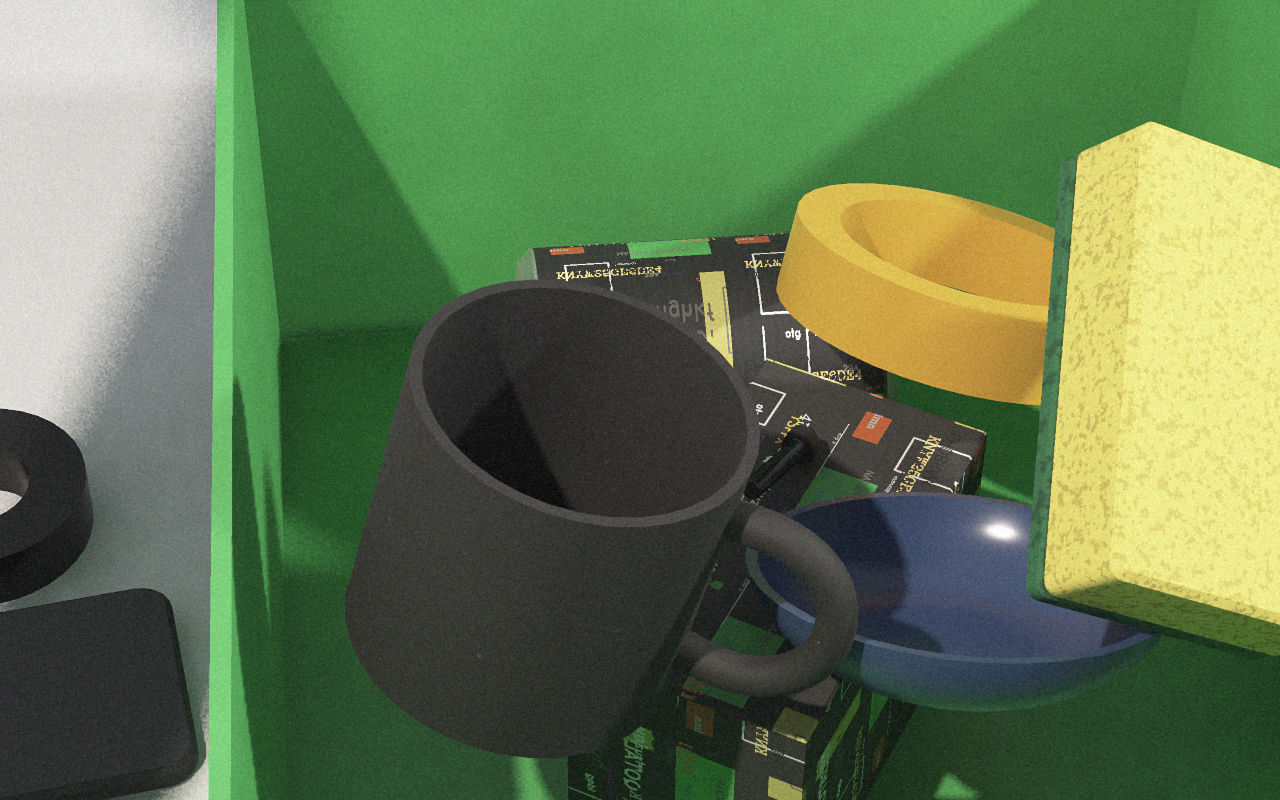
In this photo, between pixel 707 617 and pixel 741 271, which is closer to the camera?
pixel 707 617

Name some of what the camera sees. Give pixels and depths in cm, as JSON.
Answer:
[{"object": "mug", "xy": [545, 584], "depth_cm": 63.7}]

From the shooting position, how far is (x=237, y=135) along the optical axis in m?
0.768

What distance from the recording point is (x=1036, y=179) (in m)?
0.925

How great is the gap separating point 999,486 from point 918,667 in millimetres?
234

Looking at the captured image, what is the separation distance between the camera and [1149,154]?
0.672 metres

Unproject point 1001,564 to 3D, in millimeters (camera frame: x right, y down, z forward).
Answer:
(95, 43, 755)

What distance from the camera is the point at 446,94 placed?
877 mm

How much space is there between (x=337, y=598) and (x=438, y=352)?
204 mm

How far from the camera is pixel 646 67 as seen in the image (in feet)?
2.881

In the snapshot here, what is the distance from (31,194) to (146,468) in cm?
14.6

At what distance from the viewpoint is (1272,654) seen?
2.271 ft

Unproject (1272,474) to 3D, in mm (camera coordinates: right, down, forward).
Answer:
(148, 17, 670)

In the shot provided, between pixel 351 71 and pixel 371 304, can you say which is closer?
pixel 351 71

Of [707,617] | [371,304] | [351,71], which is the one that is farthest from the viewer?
[371,304]

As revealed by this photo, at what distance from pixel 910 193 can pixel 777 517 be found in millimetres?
216

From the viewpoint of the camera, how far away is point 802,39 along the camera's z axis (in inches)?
34.51

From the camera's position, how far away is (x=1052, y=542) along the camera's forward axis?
66.4cm
